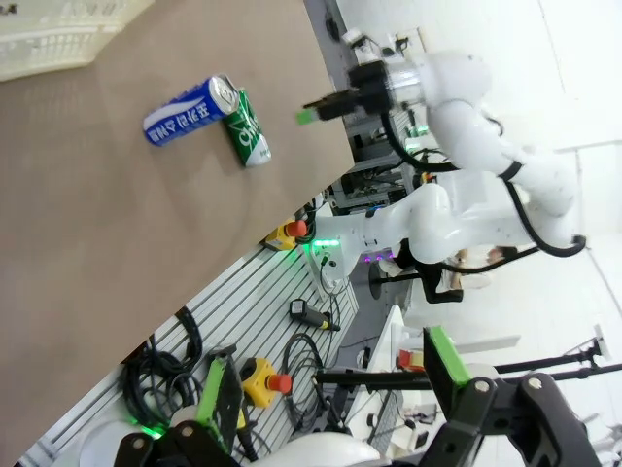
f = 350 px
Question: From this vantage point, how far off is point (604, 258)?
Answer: about 296.7 centimetres

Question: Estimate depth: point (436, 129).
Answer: about 54.4 centimetres

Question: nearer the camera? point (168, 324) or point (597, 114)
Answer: point (168, 324)

